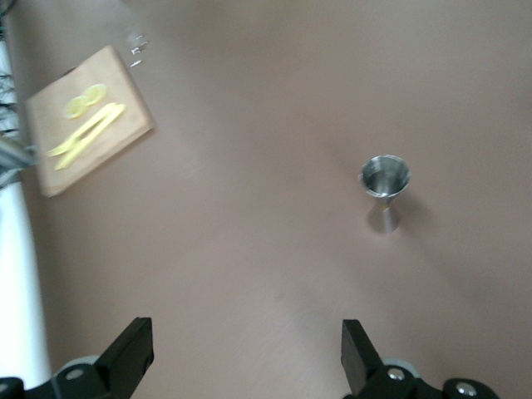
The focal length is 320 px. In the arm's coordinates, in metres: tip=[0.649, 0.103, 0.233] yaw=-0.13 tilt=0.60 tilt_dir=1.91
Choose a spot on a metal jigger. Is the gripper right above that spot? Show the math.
Metal jigger: pixel (388, 174)
Going straight down, the gripper lands at: (325, 340)
Error right in the picture ≈ 0.095 m
Error up in the picture ≈ 0.158 m
Picture right, in the arm's axes = (cos(yaw), sin(yaw)) = (cos(-0.13), sin(-0.13)) = (0.992, -0.130)
Picture up, in the arm's axes = (-sin(yaw), cos(yaw)) = (0.130, 0.992)
Move = error right × picture right + error up × picture up = 0.095 × (0.992, -0.130) + 0.158 × (0.130, 0.992) = (0.115, 0.144) m
New position = tip + move = (0.649, 0.103) + (0.115, 0.144) = (0.764, 0.247) m
Length of the move = √(0.115² + 0.144²) = 0.184 m
Lined up (within 0.02 m)? 0.184 ≥ 0.02, so no
